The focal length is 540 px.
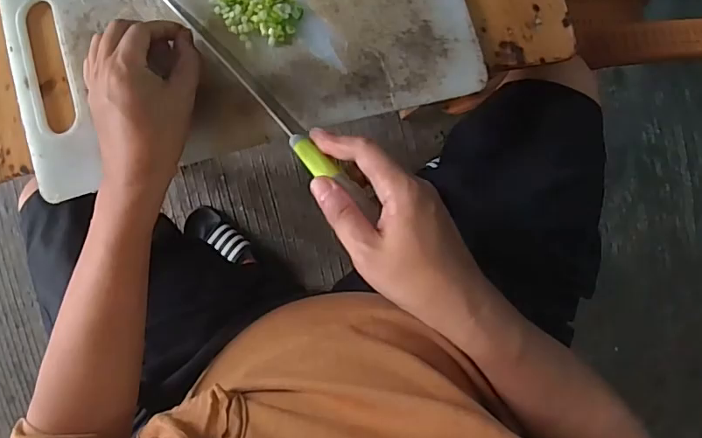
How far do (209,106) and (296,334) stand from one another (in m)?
0.19

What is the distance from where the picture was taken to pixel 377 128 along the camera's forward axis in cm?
103.0

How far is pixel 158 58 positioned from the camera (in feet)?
1.27

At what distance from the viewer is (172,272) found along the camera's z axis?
0.55m

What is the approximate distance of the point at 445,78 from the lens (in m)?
0.43

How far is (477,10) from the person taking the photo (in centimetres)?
43.6

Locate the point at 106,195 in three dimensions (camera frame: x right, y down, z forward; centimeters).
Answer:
(-17.7, -1.8, 36.6)

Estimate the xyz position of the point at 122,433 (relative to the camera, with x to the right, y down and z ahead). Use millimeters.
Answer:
(-171, 168, 368)

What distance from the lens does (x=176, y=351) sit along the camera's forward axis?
1.571ft

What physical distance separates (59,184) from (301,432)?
0.958 feet

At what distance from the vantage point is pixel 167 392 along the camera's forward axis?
1.483 ft

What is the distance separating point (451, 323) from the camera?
336mm

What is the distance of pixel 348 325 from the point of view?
0.39 meters

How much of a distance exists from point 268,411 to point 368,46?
0.939ft

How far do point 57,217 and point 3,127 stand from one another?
140 mm

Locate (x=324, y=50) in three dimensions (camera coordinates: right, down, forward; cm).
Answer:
(-1.7, -13.5, 42.0)

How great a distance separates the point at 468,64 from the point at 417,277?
193 millimetres
